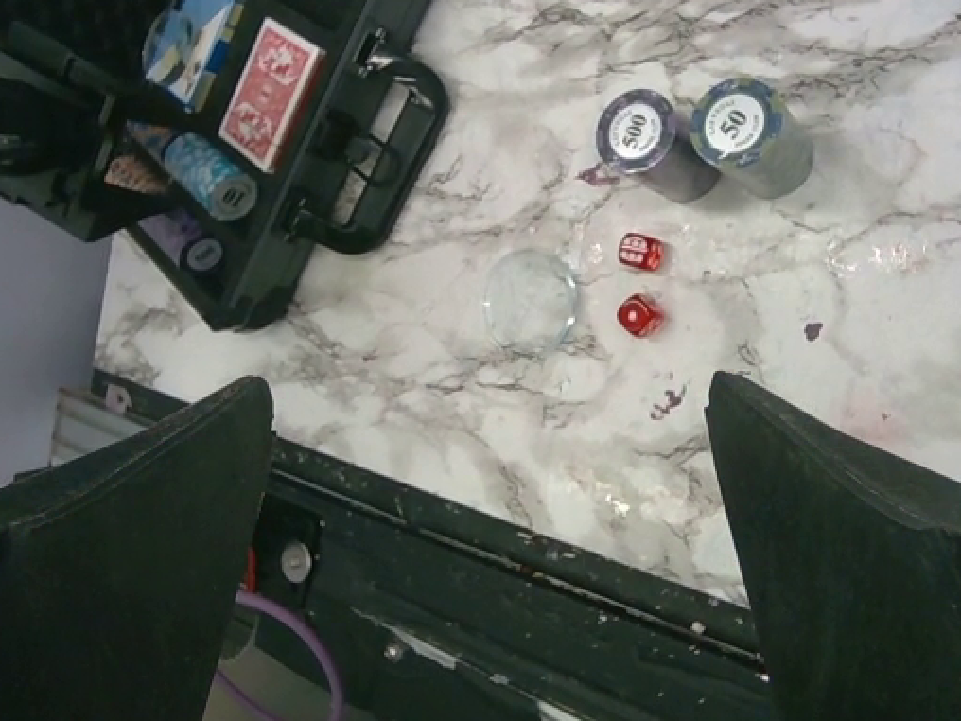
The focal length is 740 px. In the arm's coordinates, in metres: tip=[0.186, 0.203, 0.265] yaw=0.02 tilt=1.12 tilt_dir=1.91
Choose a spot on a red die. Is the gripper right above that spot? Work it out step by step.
Red die: at (640, 250)
Where the gripper would land: (800, 403)
Error right in the image ≈ -0.070 m
Error up in the image ≈ 0.081 m
Image right, in the arm's axes = (cos(yaw), sin(yaw)) = (cos(0.02), sin(0.02)) = (1.000, 0.020)
Image up, in the arm's axes = (-sin(yaw), cos(yaw)) = (-0.020, 1.000)
Move = error right · image right + error up · image up = -0.070 · (1.000, 0.020) + 0.081 · (-0.020, 1.000) = (-0.072, 0.080) m
Target = tip + move = (0.186, 0.203) + (-0.072, 0.080) = (0.114, 0.283) m
Length of the move = √((-0.072)² + 0.080²) = 0.108 m
Lined up (within 0.02 m)? 0.108 ≥ 0.02, so no
